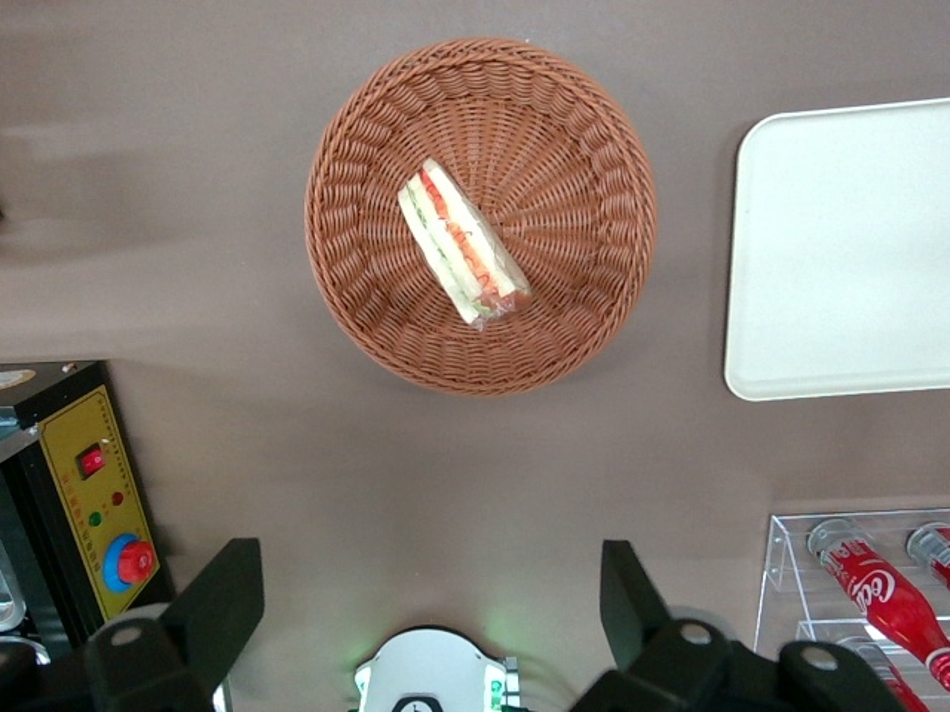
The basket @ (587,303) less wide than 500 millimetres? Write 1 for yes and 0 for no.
1
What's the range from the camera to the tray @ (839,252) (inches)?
Around 20.8 inches.
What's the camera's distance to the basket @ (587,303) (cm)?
Around 52.6 centimetres.
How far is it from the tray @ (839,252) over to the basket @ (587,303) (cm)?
Around 23.9 centimetres.
